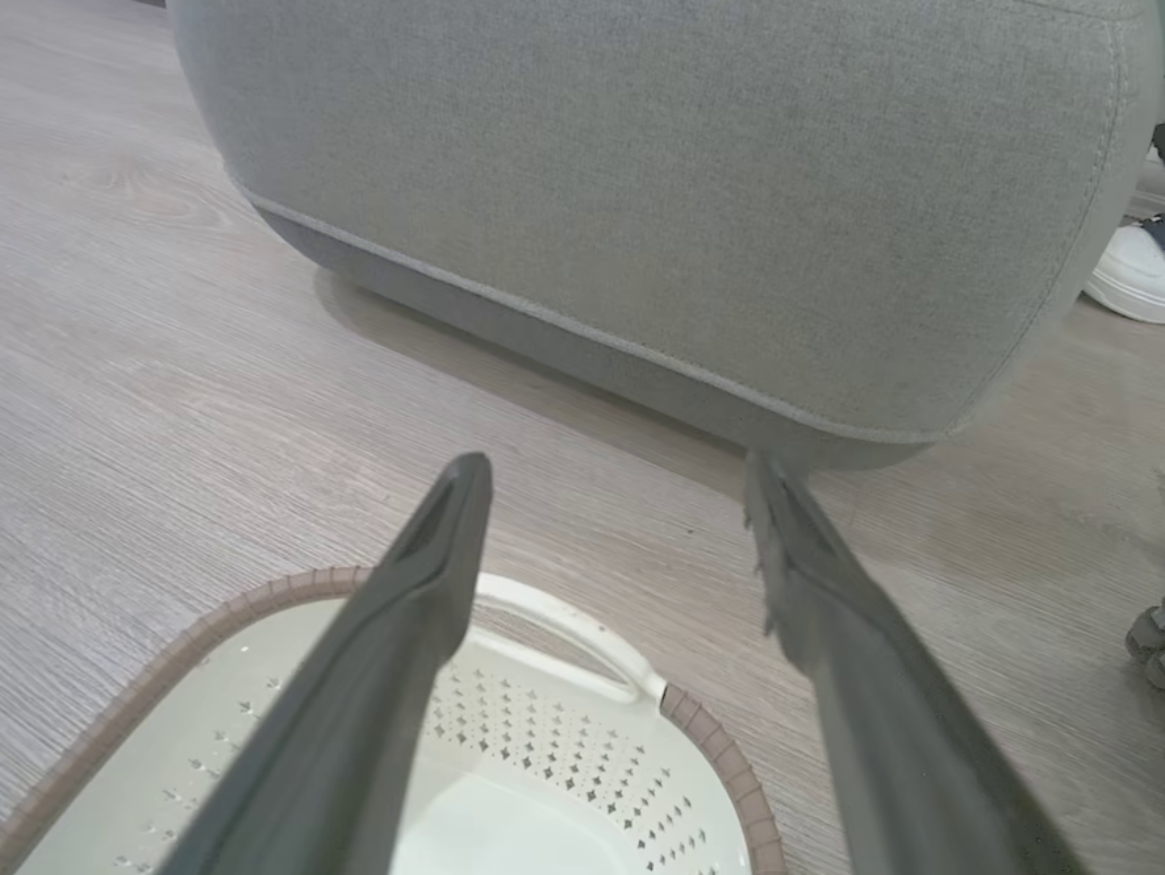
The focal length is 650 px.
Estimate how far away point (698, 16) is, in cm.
27.0
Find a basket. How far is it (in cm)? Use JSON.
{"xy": [584, 786], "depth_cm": 31.5}
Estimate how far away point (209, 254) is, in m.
0.599
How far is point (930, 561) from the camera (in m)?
0.465
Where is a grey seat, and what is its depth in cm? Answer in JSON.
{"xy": [730, 165], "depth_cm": 29.9}
